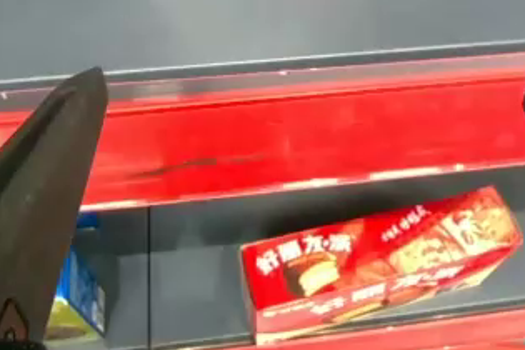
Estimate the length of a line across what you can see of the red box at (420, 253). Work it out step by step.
Physical span ≈ 24.2 cm
Endpoints: (250, 296), (519, 229)
Span in pixels = √((519 - 250)² + (296 - 229)²) = 277 px
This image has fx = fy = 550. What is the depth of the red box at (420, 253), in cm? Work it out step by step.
Depth = focal length · physical span / span in pixels = 550 · 24.2 / 277 = 48.1 cm
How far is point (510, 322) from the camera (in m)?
0.540
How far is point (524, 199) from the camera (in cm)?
60.1
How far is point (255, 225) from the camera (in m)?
0.591
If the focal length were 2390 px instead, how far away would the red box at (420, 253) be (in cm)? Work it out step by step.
Depth = focal length · physical span / span in pixels = 2390 · 24.2 / 277 = 208.8 cm
